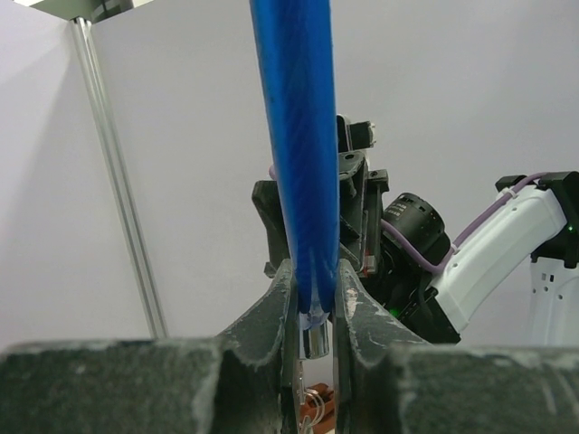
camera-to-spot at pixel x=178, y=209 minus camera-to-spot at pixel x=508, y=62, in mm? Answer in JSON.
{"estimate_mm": 259}
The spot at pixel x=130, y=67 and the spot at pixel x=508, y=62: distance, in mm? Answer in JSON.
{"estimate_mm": 774}
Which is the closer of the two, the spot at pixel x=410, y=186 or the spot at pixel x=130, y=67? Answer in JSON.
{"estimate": "spot at pixel x=410, y=186"}
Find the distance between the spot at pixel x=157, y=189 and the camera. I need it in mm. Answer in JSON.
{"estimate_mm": 919}
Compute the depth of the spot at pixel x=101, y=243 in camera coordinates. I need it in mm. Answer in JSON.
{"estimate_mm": 885}
